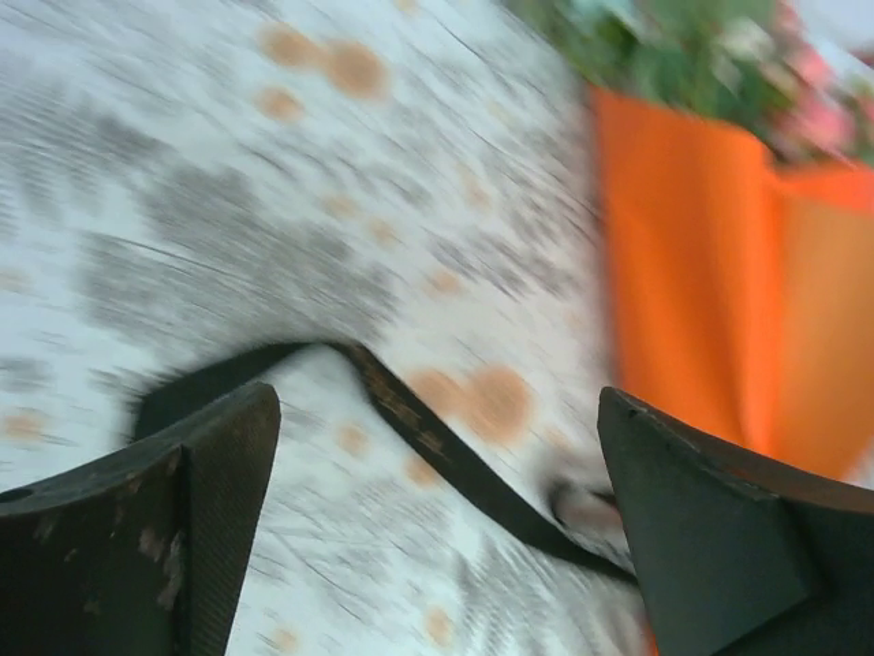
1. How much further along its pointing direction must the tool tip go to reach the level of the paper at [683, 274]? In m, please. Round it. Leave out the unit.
0.14
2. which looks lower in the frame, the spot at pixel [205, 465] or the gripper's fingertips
the spot at pixel [205, 465]
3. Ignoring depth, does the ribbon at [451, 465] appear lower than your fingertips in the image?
yes
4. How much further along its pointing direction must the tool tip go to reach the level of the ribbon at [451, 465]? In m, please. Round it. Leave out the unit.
0.05
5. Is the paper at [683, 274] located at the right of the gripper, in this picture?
yes
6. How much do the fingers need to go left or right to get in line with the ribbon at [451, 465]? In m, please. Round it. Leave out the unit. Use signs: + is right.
+0.01
